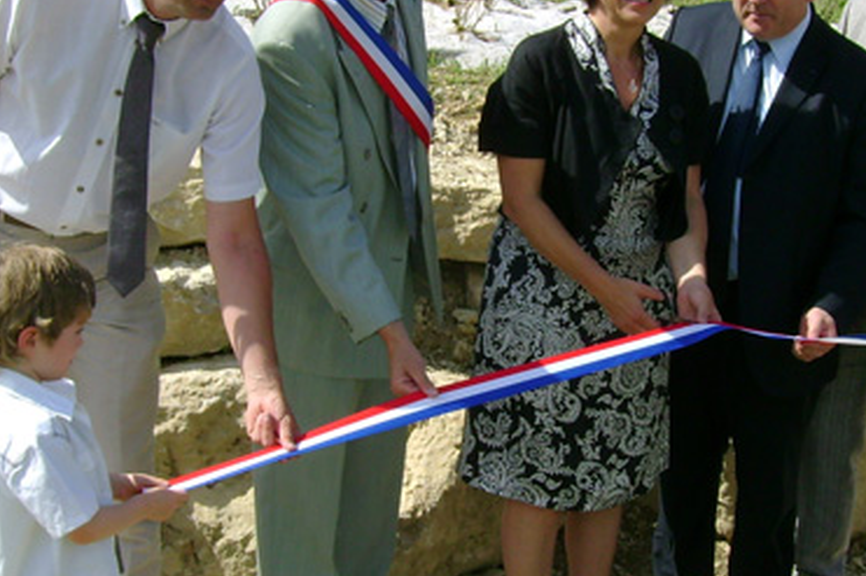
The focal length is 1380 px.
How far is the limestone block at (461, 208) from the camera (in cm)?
482.0
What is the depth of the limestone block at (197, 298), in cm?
456.6
